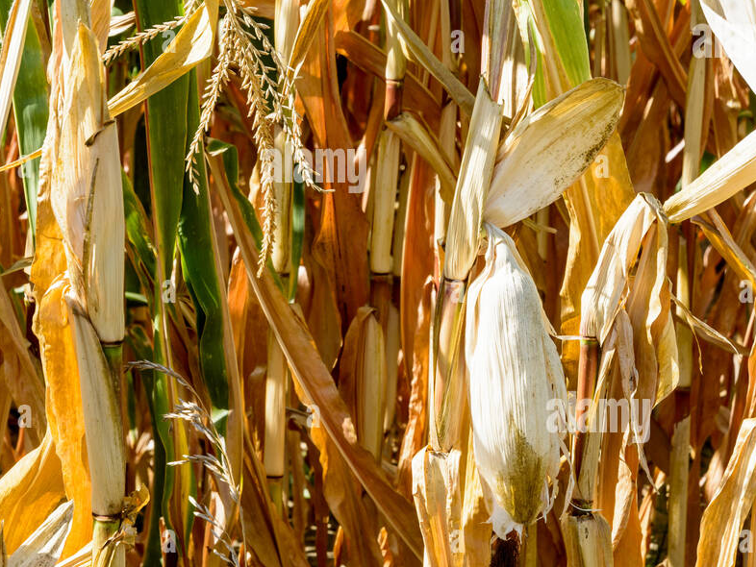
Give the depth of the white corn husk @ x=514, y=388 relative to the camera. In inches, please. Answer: 43.3
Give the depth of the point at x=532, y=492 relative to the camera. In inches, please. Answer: 43.6
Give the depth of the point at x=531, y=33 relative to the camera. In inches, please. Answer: 48.8
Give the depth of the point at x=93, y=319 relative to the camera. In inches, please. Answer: 43.5
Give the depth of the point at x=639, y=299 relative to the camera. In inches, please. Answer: 47.9
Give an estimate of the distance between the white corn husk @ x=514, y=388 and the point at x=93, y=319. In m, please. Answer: 0.307
